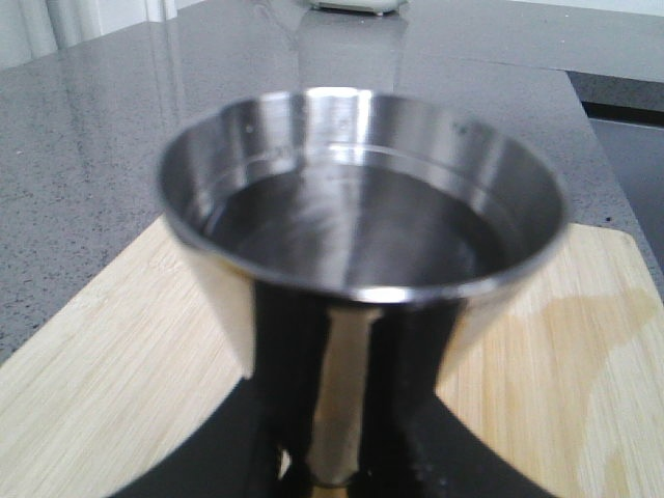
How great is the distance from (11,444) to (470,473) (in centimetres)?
17.5

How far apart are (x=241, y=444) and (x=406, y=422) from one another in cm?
2.3

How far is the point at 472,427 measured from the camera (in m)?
0.194

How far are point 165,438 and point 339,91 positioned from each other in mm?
143

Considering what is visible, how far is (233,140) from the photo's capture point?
0.099m

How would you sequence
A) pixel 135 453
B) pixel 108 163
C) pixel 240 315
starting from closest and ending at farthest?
pixel 240 315, pixel 135 453, pixel 108 163

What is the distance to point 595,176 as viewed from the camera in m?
0.428

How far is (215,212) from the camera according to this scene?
0.098 m

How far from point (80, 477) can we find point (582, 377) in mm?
196

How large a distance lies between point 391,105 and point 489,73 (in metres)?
0.620

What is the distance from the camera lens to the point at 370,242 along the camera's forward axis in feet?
0.370

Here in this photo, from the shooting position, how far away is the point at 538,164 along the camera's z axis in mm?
88

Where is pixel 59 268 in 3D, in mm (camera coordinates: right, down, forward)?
(-150, 22, 283)

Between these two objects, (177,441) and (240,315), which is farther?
(177,441)

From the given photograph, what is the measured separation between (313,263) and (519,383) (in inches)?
5.61

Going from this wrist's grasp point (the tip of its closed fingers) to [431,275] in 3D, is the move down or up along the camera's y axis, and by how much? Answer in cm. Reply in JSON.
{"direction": "up", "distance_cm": 2.3}

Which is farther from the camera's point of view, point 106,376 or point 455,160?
point 106,376

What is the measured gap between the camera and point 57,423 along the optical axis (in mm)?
185

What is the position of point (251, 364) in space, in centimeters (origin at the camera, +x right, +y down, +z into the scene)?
(-1.1, 1.9, 7.0)

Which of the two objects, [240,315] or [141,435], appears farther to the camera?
[141,435]

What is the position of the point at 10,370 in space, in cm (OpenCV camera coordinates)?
(-12.6, 5.6, 20.2)

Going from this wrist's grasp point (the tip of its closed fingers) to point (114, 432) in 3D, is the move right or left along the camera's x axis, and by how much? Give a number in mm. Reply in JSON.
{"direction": "left", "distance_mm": 77}

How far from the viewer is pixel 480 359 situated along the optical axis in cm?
22.3

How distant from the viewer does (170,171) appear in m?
0.083

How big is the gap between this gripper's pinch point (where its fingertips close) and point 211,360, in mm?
112

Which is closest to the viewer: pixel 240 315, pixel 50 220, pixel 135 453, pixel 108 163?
pixel 240 315

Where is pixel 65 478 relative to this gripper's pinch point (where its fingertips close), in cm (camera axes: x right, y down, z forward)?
(-8.7, 4.9, 5.2)
